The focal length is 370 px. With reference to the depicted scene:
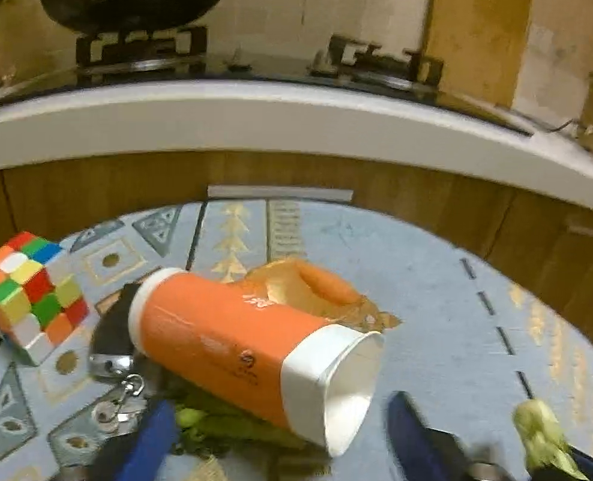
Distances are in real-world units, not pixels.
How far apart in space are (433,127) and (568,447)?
305mm

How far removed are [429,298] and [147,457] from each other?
23.4 centimetres

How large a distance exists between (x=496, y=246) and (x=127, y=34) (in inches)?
23.91

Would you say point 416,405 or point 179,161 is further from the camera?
point 179,161

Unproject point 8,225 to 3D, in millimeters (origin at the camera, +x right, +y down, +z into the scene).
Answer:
(-319, -33, 323)

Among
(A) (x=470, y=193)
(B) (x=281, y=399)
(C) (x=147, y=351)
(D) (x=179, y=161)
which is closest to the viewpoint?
(B) (x=281, y=399)

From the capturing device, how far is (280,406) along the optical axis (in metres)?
0.132

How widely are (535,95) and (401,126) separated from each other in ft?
3.064

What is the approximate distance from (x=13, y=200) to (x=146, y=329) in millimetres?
290

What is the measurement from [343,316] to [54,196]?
31.2 centimetres

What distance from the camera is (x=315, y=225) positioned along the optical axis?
1.080ft

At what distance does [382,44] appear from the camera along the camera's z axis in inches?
32.48

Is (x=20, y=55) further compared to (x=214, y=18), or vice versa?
(x=214, y=18)

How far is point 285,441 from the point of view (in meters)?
0.157

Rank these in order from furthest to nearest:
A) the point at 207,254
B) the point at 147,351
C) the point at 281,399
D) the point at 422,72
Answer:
the point at 422,72
the point at 207,254
the point at 147,351
the point at 281,399

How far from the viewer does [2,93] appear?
435 mm

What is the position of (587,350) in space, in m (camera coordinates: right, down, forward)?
(0.261, 0.082, 0.242)

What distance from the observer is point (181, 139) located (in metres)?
0.312

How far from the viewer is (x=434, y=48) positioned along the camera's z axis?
813 millimetres

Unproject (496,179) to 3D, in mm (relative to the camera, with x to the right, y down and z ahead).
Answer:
(232, -81, 385)

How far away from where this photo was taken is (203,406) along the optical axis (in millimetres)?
159

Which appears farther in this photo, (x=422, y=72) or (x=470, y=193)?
(x=422, y=72)

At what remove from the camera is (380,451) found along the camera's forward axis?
0.532ft
